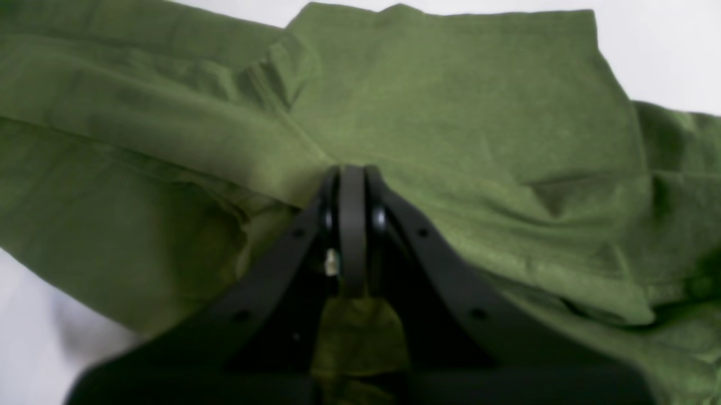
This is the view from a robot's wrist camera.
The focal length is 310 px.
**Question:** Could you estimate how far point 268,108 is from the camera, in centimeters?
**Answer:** 14.2

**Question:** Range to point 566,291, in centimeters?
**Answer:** 11.6

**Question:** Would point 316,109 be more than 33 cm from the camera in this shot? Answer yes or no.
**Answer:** no

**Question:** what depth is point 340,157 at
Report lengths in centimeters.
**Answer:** 13.8

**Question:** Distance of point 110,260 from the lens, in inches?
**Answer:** 5.2

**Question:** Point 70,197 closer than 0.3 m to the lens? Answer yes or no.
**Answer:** yes

